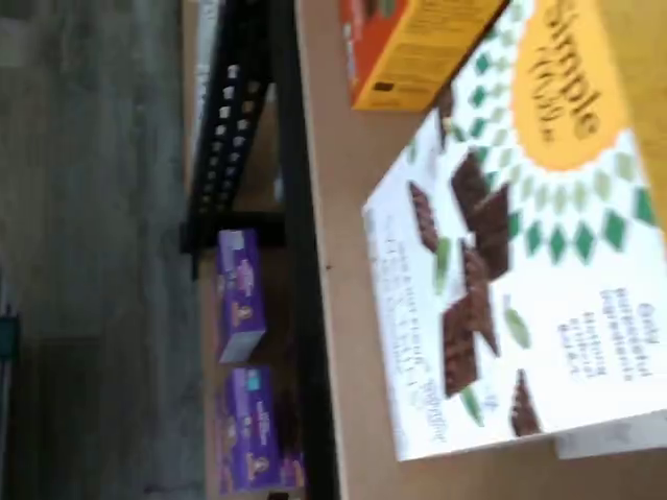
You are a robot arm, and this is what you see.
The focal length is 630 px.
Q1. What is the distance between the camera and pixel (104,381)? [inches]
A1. 38.3 inches

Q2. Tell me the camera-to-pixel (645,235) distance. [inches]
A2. 6.3 inches

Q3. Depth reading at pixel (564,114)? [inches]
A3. 7.4 inches

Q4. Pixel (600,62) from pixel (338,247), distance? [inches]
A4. 7.7 inches

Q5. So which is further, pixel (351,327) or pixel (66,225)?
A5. Pixel (66,225)

